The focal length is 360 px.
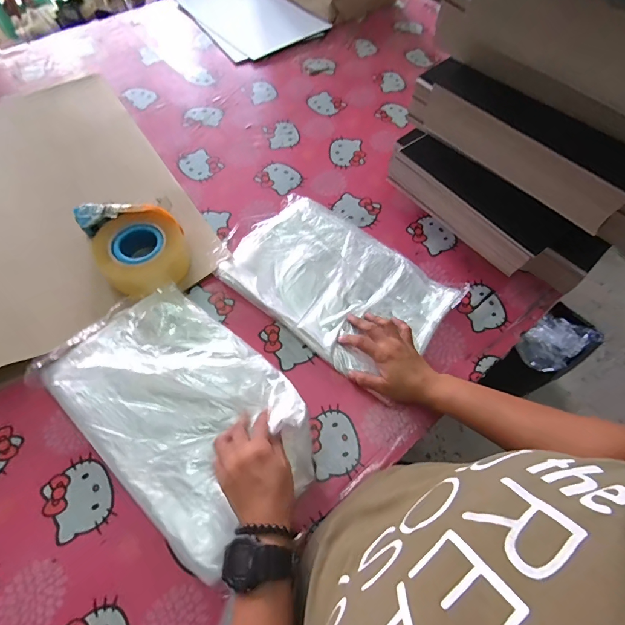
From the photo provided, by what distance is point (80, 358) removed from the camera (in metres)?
0.467

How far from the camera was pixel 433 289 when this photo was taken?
1.857 ft

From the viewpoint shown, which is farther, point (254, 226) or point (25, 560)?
point (254, 226)

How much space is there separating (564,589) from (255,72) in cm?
98.2

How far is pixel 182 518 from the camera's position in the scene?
16.15 inches

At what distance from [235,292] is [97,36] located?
0.846 meters

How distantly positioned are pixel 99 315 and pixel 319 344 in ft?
1.057

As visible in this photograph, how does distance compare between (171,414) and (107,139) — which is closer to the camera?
(171,414)

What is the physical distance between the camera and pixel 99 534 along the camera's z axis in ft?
1.360

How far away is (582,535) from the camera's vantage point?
0.583 feet

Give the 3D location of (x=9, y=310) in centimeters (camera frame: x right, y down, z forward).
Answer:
(-40.5, -0.3, 48.3)

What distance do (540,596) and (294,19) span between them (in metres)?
1.159

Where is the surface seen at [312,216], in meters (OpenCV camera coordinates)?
(0.001, -0.166, 0.626)

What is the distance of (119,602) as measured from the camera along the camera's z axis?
388 millimetres

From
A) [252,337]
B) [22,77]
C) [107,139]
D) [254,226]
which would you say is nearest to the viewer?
[252,337]

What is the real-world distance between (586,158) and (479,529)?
474 mm

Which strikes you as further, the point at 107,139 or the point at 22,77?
the point at 22,77

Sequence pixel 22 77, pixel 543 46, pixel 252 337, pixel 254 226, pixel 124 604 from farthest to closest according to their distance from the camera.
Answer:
pixel 22 77 > pixel 254 226 > pixel 252 337 > pixel 124 604 > pixel 543 46

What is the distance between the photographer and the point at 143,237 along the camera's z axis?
0.537 meters

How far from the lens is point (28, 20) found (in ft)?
5.329

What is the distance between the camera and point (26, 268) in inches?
20.31

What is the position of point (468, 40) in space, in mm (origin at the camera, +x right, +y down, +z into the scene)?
(172, -299, 398)

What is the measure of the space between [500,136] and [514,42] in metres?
0.092
